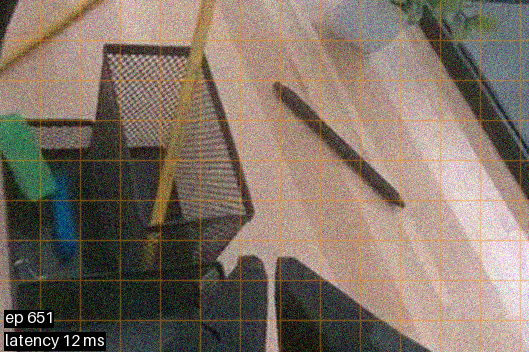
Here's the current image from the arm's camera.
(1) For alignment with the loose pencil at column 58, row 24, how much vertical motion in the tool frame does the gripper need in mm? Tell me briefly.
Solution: You need 52 mm up.
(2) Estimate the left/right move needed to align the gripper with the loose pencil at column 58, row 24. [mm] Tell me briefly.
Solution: My estimate is 135 mm to the left.
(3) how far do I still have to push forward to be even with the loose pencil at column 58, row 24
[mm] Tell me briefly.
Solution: 292 mm ahead.
